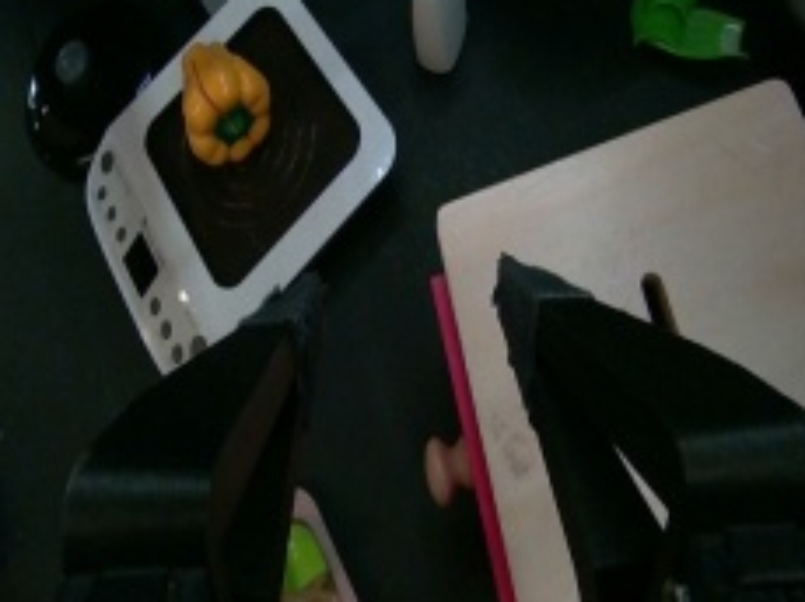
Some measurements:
How far should the jaws open to grab the yellow pepper at 225,99 in centimeters? Roughly is fine.

5 cm

what is distance of the yellow pepper at 225,99 to the camera
(in centimeters) Roughly is fine.

31 cm

